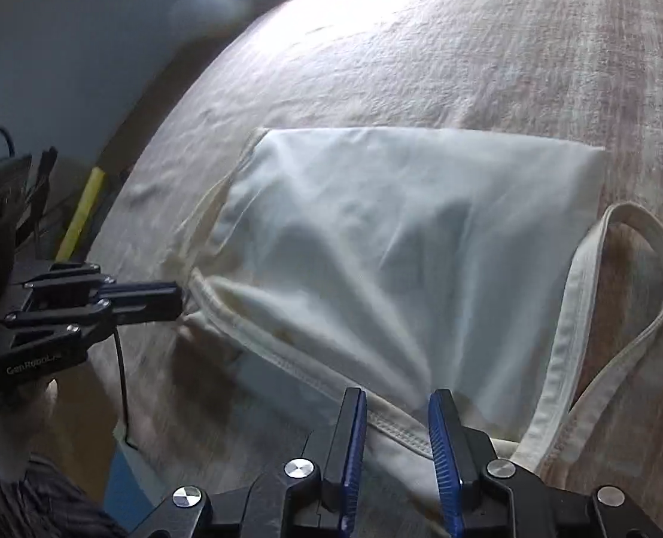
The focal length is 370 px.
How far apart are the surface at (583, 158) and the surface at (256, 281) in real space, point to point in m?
0.153
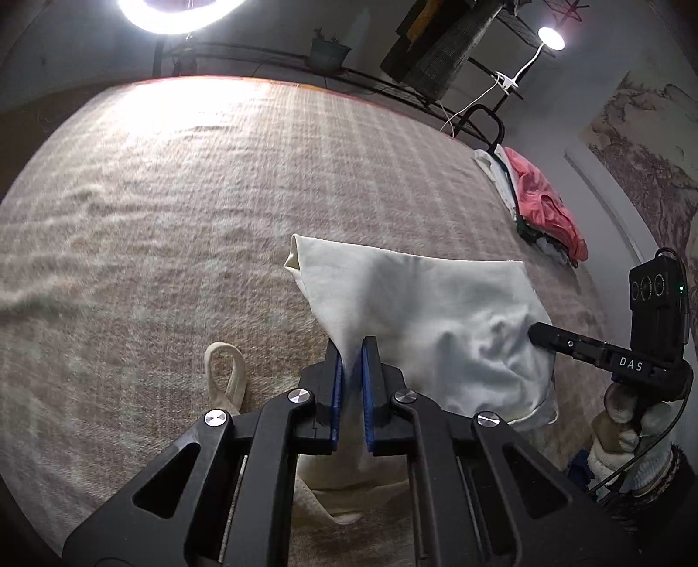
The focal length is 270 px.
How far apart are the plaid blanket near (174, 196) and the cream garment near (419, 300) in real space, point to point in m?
0.210
